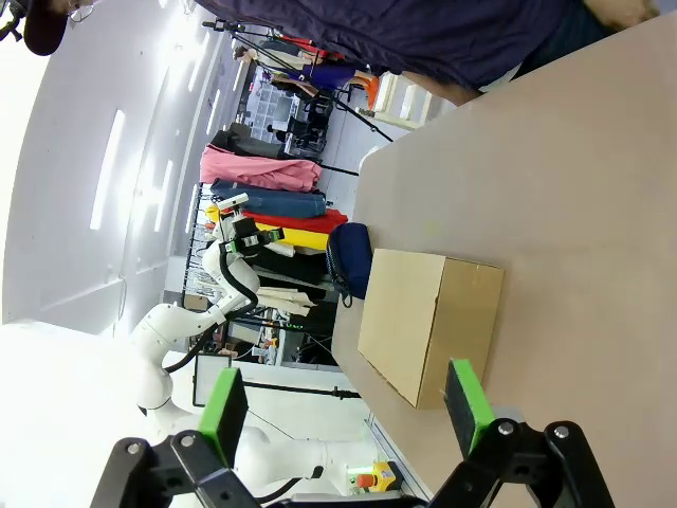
- Using depth, how far is the spot at <319, 120> from the spot at <126, 332> (metres)?
- 4.78 metres
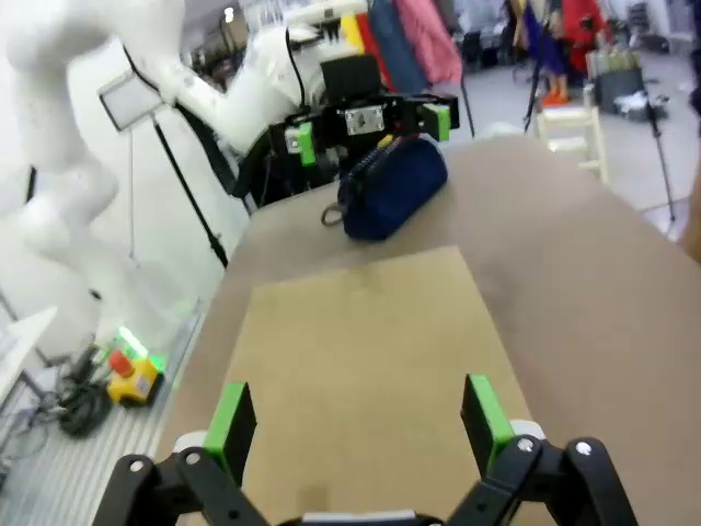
- Using depth, how far is the spot at <654, 491> from the spot at <79, 352> (metres)?
- 1.07 metres
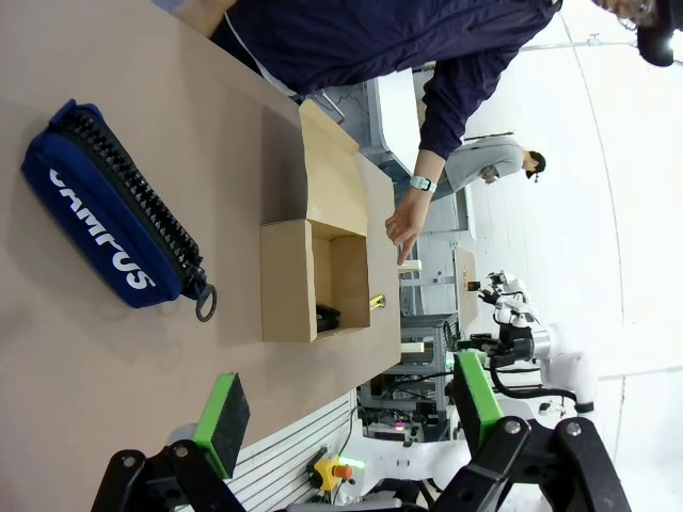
- Using depth, how far is the spot at <593, 229> from the spot at <390, 341> (metres)?
- 3.55 metres
